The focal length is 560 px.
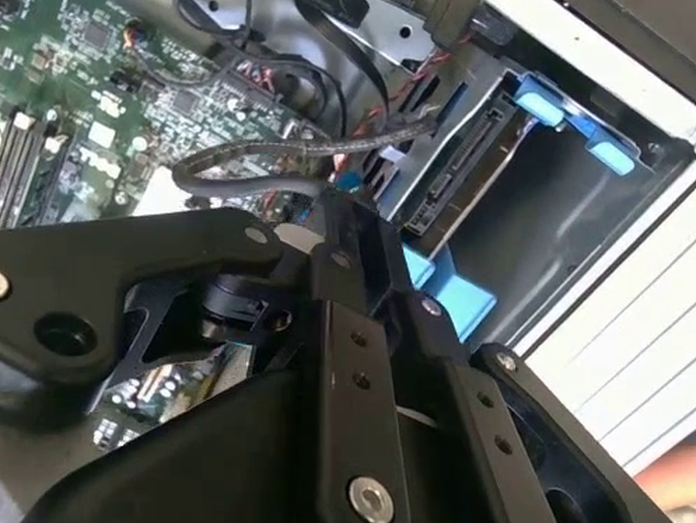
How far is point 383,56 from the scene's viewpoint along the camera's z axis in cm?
24.7

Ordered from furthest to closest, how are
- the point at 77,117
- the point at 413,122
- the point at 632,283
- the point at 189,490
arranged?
the point at 632,283
the point at 77,117
the point at 413,122
the point at 189,490

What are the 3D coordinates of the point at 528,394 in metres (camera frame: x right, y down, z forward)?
(0.036, 0.026, 0.111)

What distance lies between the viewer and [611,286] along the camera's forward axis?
1.310 ft

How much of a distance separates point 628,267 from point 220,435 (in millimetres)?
383

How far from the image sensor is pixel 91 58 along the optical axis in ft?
1.033

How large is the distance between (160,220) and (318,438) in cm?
5.0

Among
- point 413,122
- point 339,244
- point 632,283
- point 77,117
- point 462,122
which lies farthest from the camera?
point 632,283

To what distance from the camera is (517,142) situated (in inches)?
7.79

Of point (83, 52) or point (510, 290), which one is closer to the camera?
point (510, 290)

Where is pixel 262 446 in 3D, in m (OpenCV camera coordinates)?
(-0.012, 0.025, 0.075)

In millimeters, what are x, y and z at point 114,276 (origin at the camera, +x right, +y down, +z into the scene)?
(-35, 2, 81)

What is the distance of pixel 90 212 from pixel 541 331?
0.290 m

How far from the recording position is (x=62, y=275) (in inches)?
2.98

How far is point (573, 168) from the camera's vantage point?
25.3cm

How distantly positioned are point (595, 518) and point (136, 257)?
0.286 ft

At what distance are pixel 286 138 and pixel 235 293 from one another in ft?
0.786

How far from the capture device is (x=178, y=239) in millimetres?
97

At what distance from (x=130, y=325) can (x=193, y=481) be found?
0.117ft

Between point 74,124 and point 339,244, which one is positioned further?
point 74,124

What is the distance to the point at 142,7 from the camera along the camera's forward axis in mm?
312

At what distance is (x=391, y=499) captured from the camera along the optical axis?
2.68 inches
